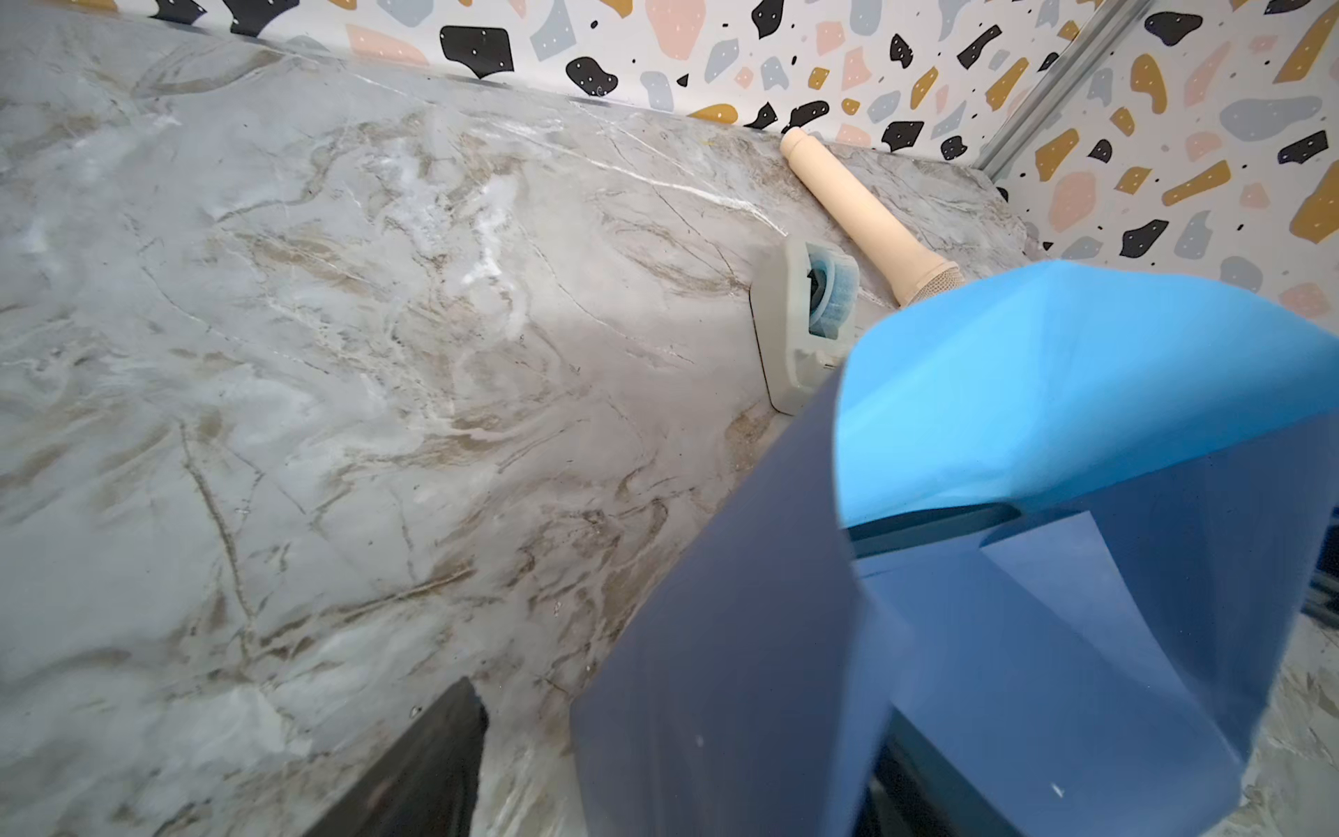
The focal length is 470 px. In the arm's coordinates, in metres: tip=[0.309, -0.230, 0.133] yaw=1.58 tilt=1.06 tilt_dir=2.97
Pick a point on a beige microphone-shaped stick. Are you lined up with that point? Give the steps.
Beige microphone-shaped stick: at (918, 271)
Spot straight below the gripper: (570, 739)
Error right in the image ≈ 0.247 m
Error up in the image ≈ 0.304 m
Image right, in the arm's axes = (cos(yaw), sin(yaw)) = (cos(1.58), sin(1.58)) = (-0.009, 1.000)
Image up, in the arm's axes = (-sin(yaw), cos(yaw)) = (-1.000, -0.009)
Move = error right × image right + error up × image up = 0.247 × (-0.009, 1.000) + 0.304 × (-1.000, -0.009) = (-0.306, 0.244) m
New position = tip + move = (0.309, -0.230) + (-0.306, 0.244) = (0.003, 0.014) m
Length of the move = √((-0.306)² + 0.244²) = 0.391 m
Lined up (within 0.02 m)? 0.391 ≥ 0.02, so no
